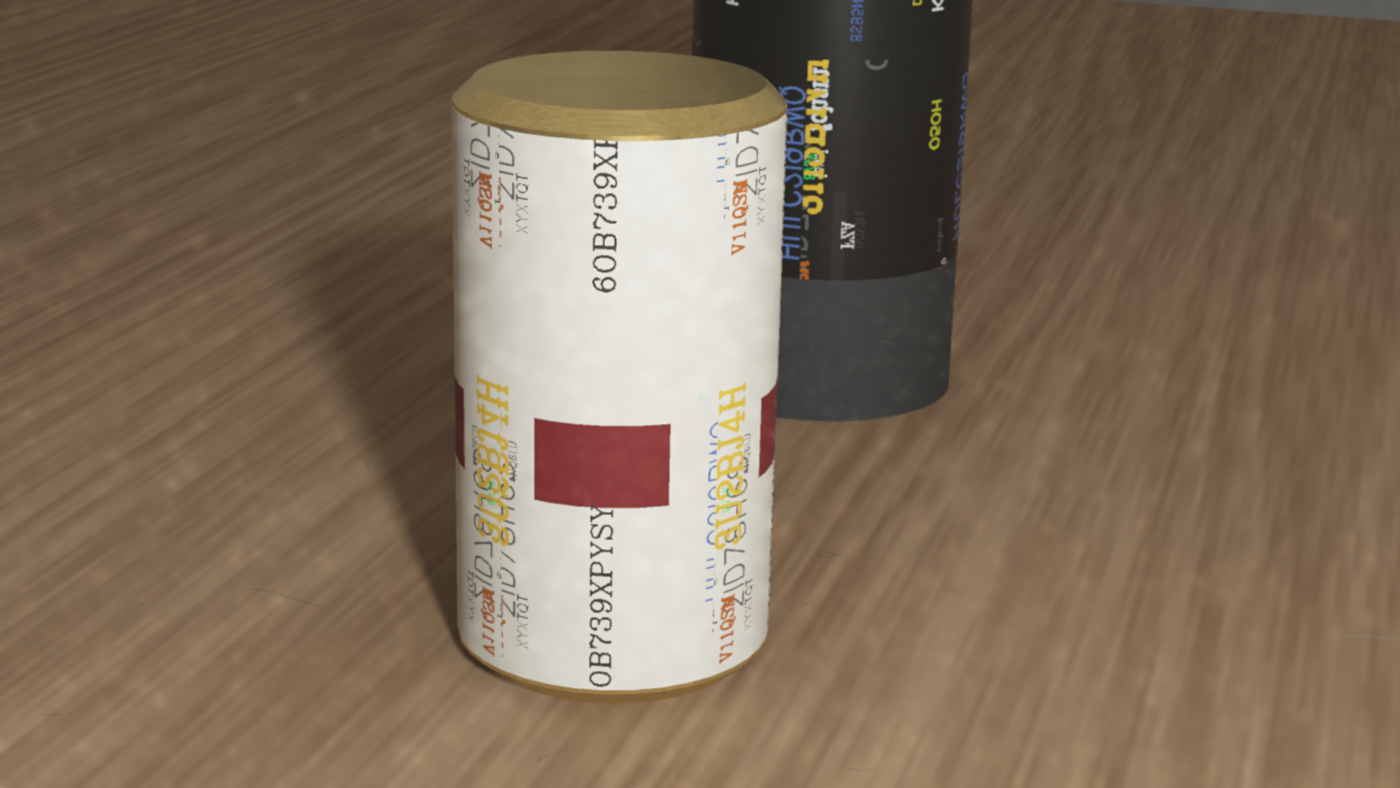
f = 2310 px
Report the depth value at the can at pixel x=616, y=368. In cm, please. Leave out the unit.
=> 44.0
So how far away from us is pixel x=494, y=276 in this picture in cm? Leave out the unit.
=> 44.4
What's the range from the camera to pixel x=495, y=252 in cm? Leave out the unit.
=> 44.2
